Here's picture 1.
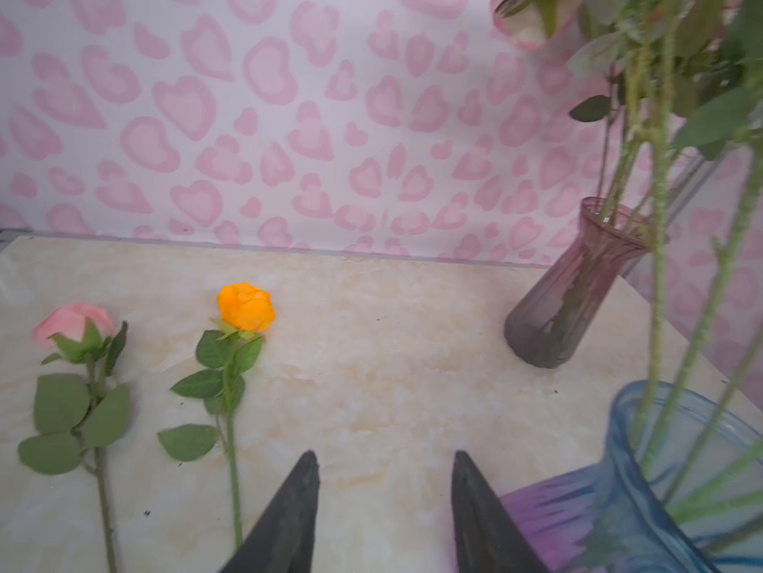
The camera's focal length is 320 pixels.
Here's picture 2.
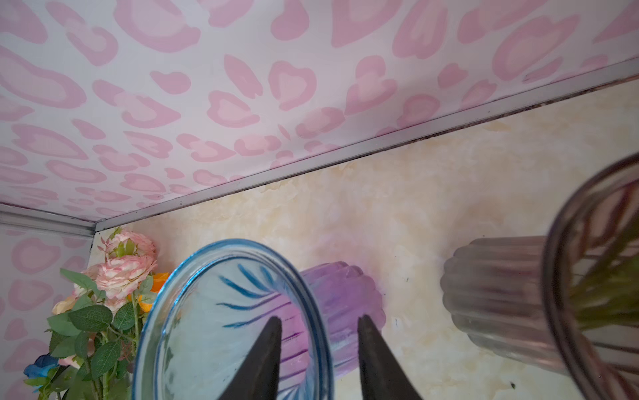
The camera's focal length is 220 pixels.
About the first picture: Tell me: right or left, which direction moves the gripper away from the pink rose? Right.
